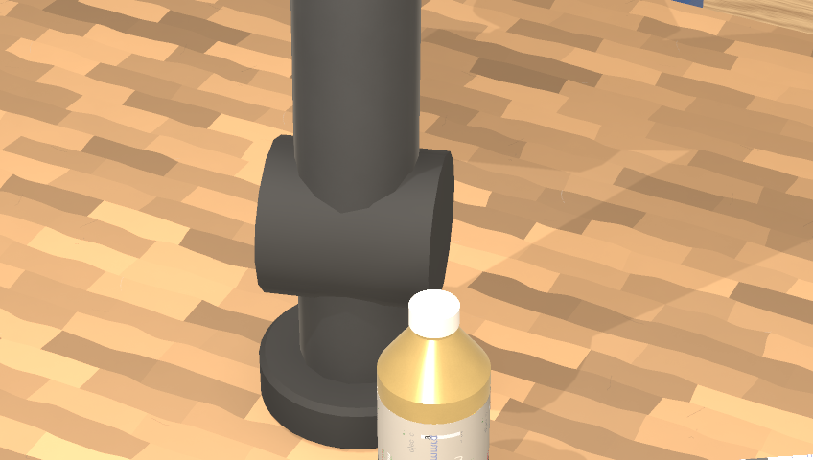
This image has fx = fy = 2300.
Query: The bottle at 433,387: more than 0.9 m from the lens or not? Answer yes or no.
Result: Yes.
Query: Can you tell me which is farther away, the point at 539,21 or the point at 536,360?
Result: The point at 539,21.
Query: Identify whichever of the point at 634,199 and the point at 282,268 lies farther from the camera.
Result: The point at 634,199.
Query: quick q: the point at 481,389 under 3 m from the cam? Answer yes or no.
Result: Yes.
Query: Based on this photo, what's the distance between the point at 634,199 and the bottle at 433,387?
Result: 0.40 m.
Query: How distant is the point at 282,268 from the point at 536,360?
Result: 0.22 m.
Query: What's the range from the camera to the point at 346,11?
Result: 1.32 m.
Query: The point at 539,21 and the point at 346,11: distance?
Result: 0.60 m.
